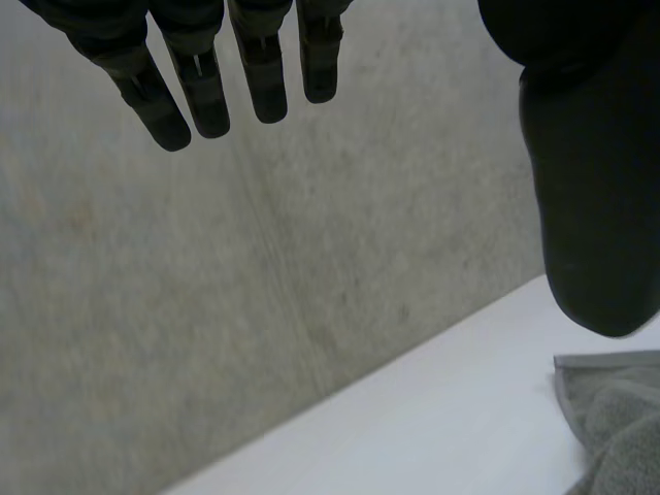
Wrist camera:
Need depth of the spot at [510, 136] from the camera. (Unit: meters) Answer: 1.01 m
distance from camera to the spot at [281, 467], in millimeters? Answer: 527 mm
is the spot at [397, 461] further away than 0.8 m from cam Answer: no
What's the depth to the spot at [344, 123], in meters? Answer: 0.79 m
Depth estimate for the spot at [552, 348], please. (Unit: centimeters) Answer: 58 cm
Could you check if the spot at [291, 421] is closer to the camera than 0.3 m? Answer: no
